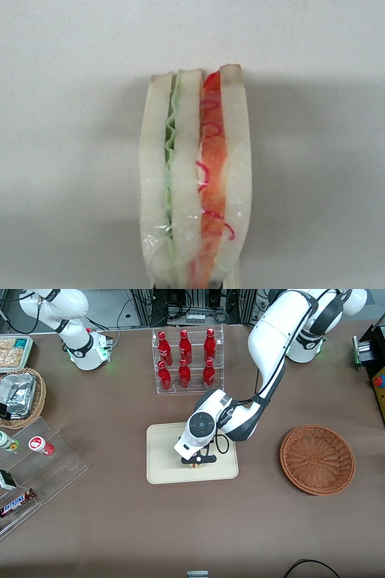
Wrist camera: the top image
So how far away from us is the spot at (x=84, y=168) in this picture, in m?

0.210 metres

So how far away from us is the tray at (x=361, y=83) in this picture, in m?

0.194 metres

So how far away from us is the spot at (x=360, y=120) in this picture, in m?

0.200 metres

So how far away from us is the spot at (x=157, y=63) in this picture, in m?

0.192 metres

